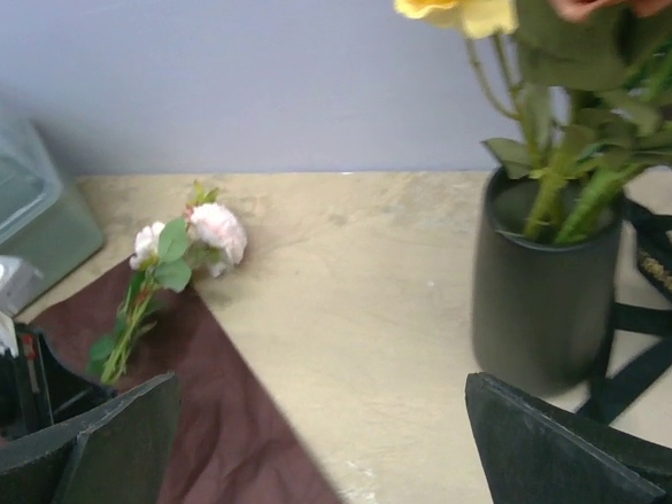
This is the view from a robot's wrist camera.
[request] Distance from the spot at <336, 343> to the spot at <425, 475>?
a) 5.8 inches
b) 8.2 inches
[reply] a) 5.8 inches
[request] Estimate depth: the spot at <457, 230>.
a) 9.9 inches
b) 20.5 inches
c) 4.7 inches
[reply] b) 20.5 inches
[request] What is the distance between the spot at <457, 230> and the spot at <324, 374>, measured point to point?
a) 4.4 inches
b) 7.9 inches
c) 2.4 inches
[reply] b) 7.9 inches
